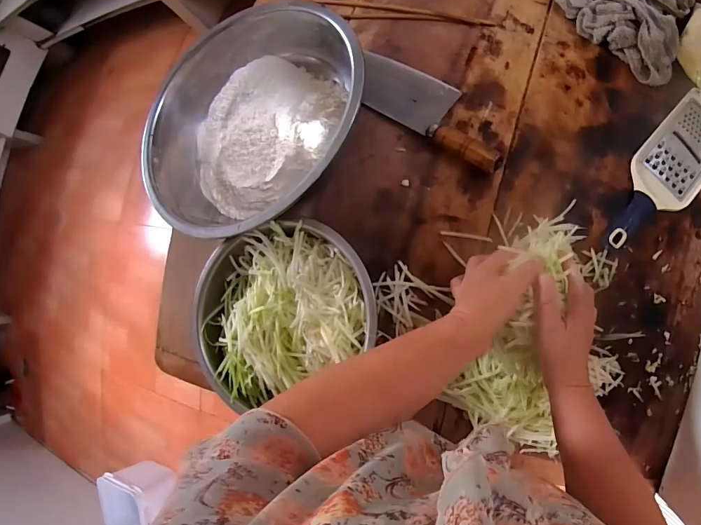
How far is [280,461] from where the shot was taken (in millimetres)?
262

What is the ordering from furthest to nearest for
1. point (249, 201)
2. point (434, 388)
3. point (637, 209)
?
point (249, 201) → point (637, 209) → point (434, 388)

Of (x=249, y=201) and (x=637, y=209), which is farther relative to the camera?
(x=249, y=201)

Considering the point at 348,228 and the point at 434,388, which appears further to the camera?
the point at 348,228

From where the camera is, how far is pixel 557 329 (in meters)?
0.357

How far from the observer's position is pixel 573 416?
32.1 centimetres

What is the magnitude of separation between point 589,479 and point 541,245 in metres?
0.235

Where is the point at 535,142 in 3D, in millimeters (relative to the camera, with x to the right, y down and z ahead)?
(213, -155, 481)

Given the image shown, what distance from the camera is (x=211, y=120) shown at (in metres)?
0.597

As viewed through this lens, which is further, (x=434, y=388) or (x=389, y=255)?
(x=389, y=255)

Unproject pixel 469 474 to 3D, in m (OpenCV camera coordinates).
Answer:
(0.053, 0.101, 0.182)

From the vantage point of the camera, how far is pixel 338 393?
0.303m

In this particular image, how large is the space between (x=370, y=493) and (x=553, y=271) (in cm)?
28.2

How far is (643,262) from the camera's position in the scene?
425 mm

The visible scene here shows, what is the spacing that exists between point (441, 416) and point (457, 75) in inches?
17.11

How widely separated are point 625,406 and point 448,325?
10.95 inches

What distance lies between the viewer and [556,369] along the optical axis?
0.348 meters

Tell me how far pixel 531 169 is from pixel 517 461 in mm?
358

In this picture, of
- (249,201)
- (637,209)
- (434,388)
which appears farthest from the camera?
(249,201)

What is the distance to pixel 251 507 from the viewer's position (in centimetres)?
21.1

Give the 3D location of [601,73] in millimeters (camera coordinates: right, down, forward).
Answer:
(298, -268, 460)

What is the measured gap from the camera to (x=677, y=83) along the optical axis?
1.385ft

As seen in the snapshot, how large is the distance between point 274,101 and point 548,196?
14.57 inches
